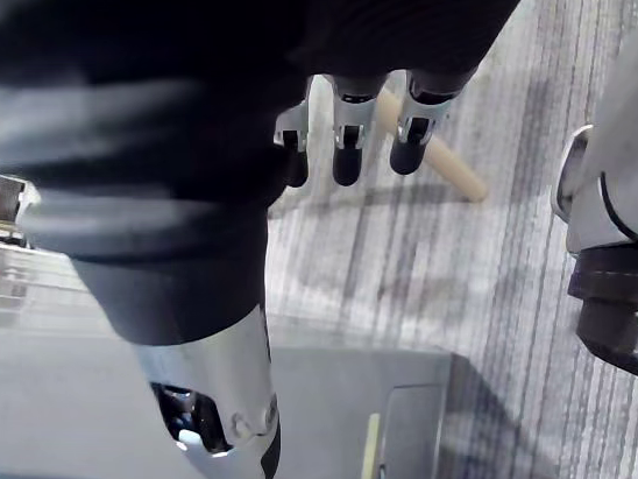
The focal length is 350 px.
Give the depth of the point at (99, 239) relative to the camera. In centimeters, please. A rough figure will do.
approx. 5 centimetres
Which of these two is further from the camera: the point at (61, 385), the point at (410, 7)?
the point at (61, 385)
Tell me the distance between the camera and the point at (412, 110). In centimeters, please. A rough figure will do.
approx. 14 centimetres
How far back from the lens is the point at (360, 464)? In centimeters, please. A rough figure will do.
approx. 28 centimetres
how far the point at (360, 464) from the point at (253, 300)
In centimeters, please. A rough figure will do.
approx. 28 centimetres
